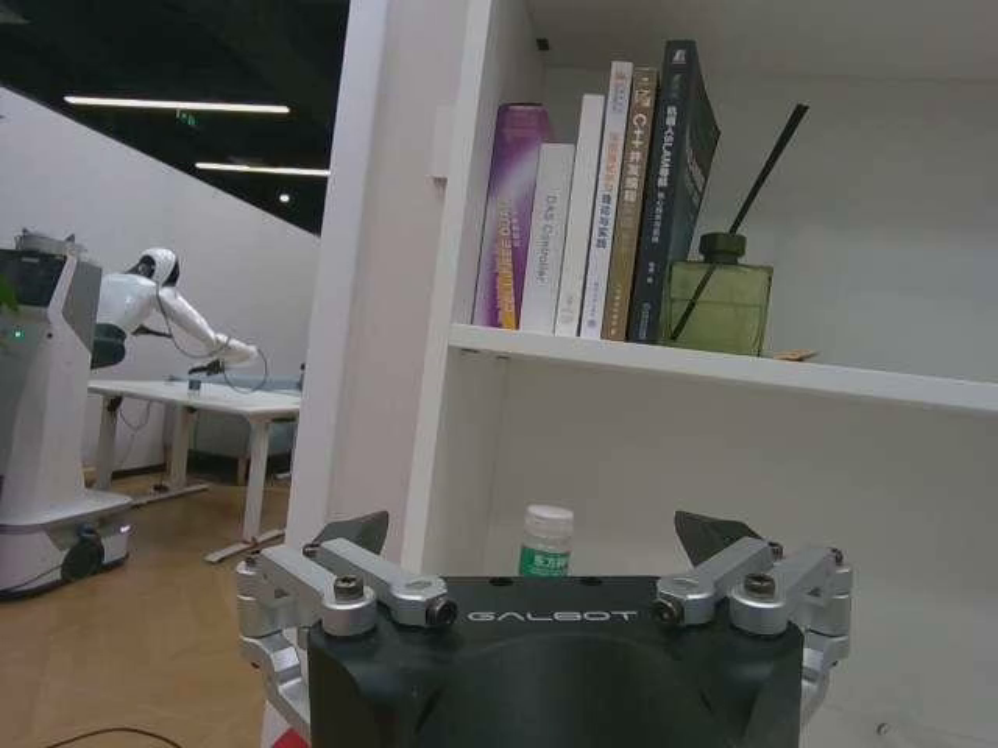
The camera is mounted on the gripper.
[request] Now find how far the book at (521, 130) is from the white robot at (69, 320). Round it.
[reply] 238 cm.
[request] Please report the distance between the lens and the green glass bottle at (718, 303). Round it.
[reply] 55 cm.
